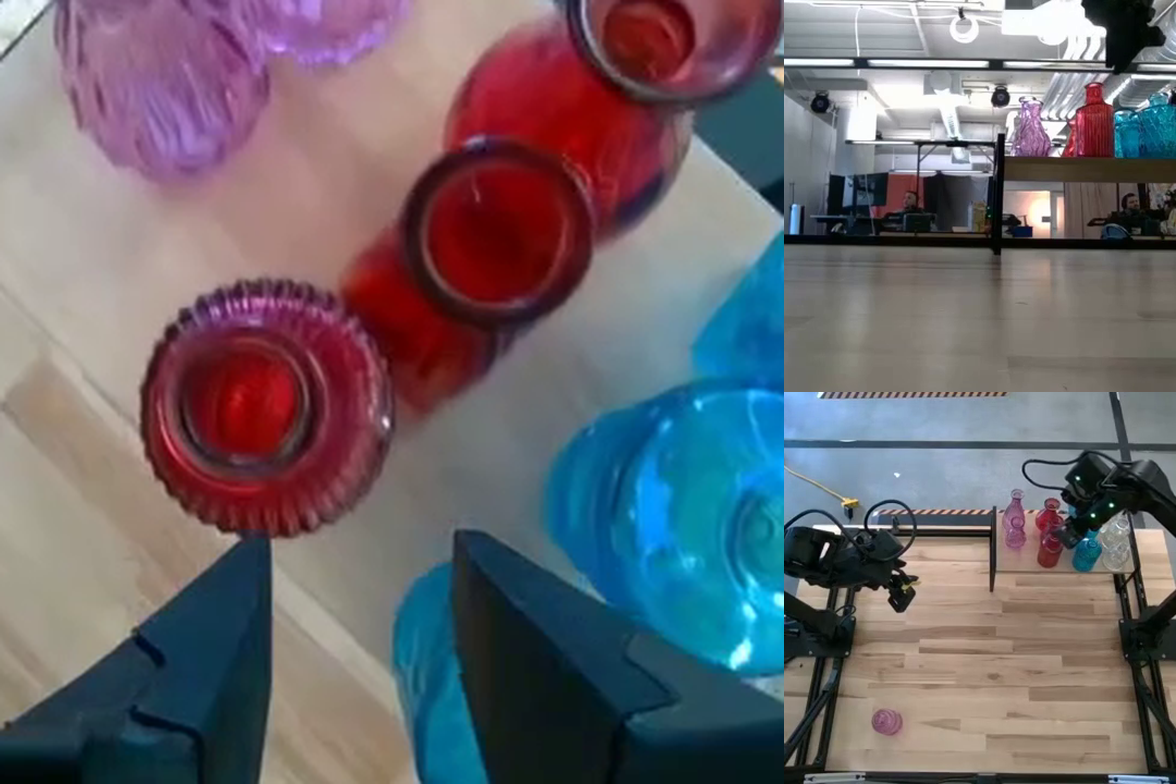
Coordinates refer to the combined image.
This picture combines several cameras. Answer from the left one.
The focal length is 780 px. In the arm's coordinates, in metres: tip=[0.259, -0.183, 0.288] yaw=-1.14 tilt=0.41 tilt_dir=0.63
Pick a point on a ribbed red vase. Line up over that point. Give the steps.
Ribbed red vase: pixel (260, 412)
Spot straight below the gripper: (362, 506)
Gap right in the picture ≈ -0.018 m
Gap up in the picture ≈ 0.024 m
Picture right, in the arm's axes = (cos(yaw), sin(yaw)) = (cos(-1.14), sin(-1.14)) = (0.418, -0.909)
Picture up, in the arm's axes = (-sin(yaw), cos(yaw)) = (0.909, 0.418)
Move = gap right * picture right + gap up * picture up = -0.018 * (0.418, -0.909) + 0.024 * (0.909, 0.418) = (0.014, 0.026) m
Goal = tip + move = (0.259, -0.183) + (0.014, 0.026) = (0.273, -0.157) m
Length of the move = sqrt(0.014^2 + 0.026^2) = 0.030 m
Lined up before moving (within 0.02 m)? 0.030 >= 0.02, so no
